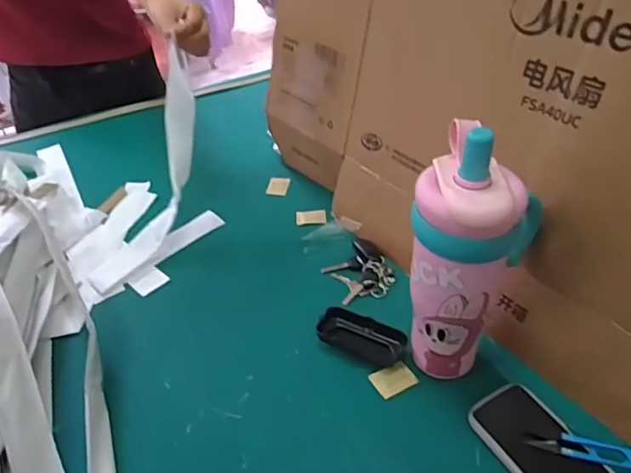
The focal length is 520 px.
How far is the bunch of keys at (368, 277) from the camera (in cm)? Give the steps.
Opposite edges: (352, 241), (387, 294)
Actual size ≈ 9.1 cm
Apparent size = sqrt((387 - 352)^2 + (294 - 241)^2) = 64 px
Depth = focal length * actual size / apparent size = 520 * 9.1 / 64 = 73.9 cm
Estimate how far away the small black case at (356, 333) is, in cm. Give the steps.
Opposite edges: (320, 319), (403, 355)
Actual size ≈ 11.5 cm
Apparent size = sqrt((403 - 320)^2 + (355 - 319)^2) = 90 px
Depth = focal length * actual size / apparent size = 520 * 11.5 / 90 = 66.4 cm
